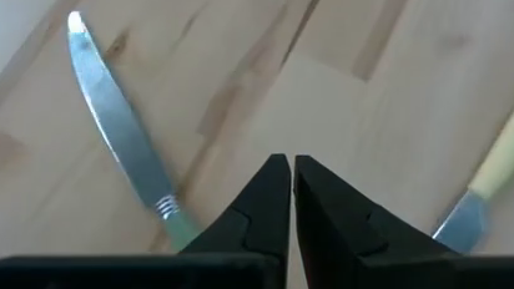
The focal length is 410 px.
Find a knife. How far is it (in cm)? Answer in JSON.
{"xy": [121, 130], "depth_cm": 20.3}
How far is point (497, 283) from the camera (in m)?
0.035
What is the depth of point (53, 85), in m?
0.211
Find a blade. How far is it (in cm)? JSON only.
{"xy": [459, 233], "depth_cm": 18.3}
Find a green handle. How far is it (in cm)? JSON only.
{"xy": [182, 229], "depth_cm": 18.8}
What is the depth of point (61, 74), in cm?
21.3
